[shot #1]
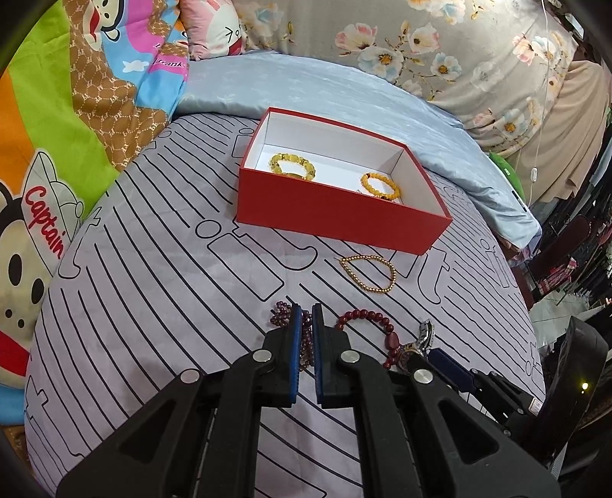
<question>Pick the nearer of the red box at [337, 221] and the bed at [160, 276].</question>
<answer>The bed.</answer>
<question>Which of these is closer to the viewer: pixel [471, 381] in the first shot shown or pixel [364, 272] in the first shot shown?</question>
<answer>The nearer one is pixel [471, 381] in the first shot shown.</answer>
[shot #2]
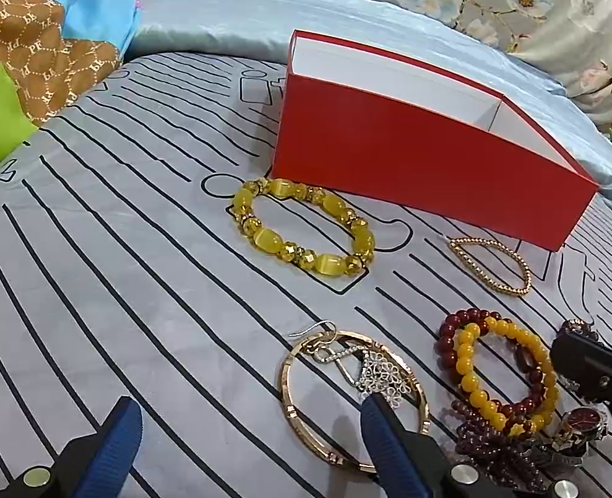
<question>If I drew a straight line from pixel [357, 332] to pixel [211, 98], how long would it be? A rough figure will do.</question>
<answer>roughly 24 cm</answer>
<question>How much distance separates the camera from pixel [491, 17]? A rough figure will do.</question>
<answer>I'd say 98 cm.</answer>
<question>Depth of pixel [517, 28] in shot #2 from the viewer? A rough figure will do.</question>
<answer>It's 98 cm away.</answer>
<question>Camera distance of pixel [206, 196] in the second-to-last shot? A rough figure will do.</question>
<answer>Its depth is about 24 cm.</answer>
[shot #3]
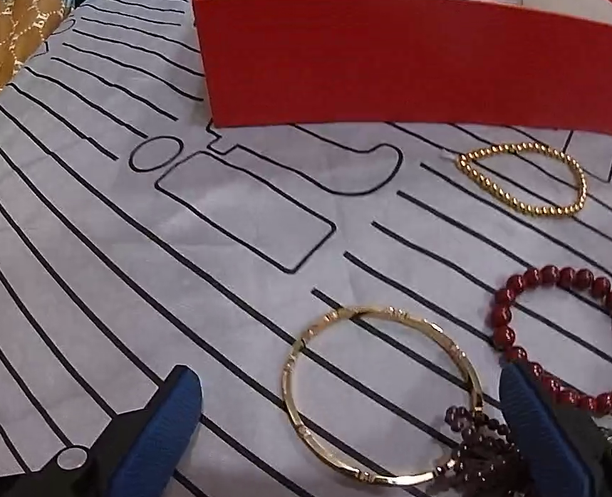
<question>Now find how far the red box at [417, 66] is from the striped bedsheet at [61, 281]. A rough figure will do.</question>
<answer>They're about 17 cm apart.</answer>
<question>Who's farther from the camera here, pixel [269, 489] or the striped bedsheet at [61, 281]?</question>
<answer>the striped bedsheet at [61, 281]</answer>
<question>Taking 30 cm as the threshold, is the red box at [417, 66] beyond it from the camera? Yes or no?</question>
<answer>no</answer>
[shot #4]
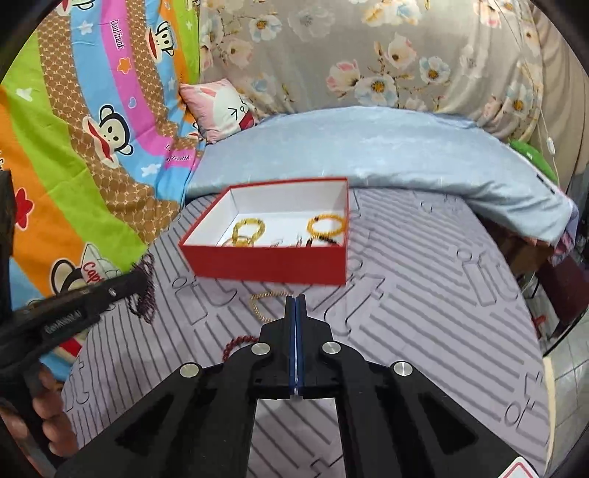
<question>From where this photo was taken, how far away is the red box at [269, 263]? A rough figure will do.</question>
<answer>It's roughly 27 cm from the lens.</answer>
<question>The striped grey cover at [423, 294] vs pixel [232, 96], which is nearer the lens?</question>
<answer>Looks like the striped grey cover at [423, 294].</answer>
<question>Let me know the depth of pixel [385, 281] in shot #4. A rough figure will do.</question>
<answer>27 cm from the camera.</answer>
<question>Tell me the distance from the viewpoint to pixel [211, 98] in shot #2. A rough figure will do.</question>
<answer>The camera is 30 cm from pixel [211, 98] in shot #2.</answer>
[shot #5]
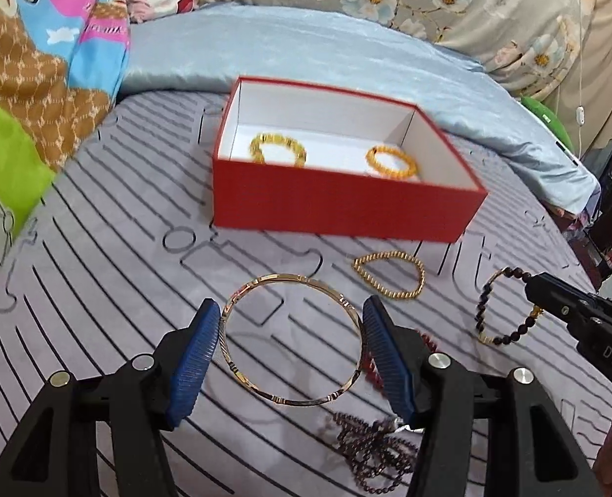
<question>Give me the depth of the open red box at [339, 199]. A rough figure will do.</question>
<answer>About 22 cm.</answer>
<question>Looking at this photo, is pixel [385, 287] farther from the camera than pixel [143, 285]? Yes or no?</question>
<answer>yes</answer>
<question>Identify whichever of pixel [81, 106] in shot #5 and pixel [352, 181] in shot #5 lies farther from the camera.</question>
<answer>Pixel [81, 106] in shot #5 is deeper.</answer>
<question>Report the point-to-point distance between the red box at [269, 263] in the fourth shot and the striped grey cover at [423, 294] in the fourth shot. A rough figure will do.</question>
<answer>They're about 19 cm apart.</answer>
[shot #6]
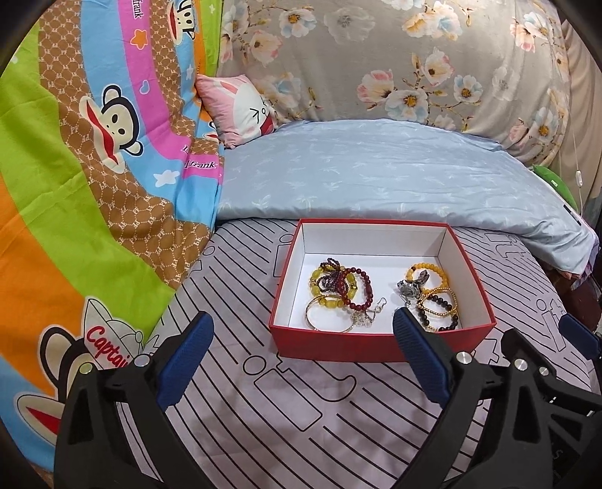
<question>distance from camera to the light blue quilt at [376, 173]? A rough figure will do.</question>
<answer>53 cm.</answer>
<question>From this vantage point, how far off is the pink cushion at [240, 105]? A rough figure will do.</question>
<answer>Somewhere near 78 cm.</answer>
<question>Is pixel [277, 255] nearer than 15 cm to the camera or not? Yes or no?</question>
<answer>no</answer>
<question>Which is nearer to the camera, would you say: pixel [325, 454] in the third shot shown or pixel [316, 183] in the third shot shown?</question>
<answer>The nearer one is pixel [325, 454] in the third shot shown.</answer>
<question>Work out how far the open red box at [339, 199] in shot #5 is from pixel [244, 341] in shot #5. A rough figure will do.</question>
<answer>Estimated: 12 cm.</answer>
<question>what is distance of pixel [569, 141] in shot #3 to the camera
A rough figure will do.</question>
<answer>It's about 19 cm away.</answer>
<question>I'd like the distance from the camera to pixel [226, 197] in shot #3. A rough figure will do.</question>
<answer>Roughly 17 cm from the viewpoint.</answer>
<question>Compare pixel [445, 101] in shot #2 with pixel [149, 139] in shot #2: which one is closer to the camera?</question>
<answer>The nearer one is pixel [149, 139] in shot #2.</answer>
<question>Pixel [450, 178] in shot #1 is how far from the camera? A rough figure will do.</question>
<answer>I'd estimate 47 cm.</answer>
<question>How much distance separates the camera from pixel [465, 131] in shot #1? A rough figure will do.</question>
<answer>98 cm.</answer>
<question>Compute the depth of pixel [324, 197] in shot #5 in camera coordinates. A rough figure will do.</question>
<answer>Looks like 22 cm.</answer>
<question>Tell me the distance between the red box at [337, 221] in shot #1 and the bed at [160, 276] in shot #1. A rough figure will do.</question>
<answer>Approximately 17 cm.</answer>
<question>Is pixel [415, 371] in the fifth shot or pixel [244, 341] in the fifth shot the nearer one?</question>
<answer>Pixel [415, 371] in the fifth shot.</answer>
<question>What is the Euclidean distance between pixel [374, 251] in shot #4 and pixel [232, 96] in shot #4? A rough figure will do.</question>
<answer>My estimate is 107 cm.</answer>
